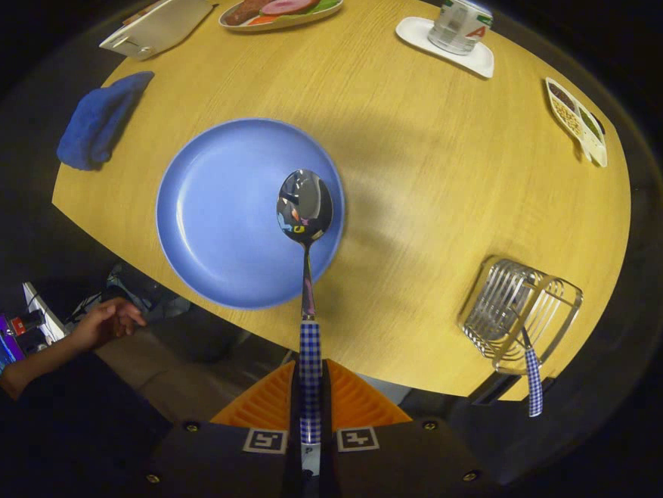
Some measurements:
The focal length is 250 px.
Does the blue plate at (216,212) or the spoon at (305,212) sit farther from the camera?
blue plate

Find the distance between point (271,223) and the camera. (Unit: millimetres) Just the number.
243

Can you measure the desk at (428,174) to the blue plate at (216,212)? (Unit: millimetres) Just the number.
222

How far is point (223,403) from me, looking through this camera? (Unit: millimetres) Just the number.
233

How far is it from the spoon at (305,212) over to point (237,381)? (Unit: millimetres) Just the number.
298

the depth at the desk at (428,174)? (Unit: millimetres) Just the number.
223

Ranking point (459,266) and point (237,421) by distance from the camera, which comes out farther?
point (459,266)

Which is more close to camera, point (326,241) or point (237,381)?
point (326,241)

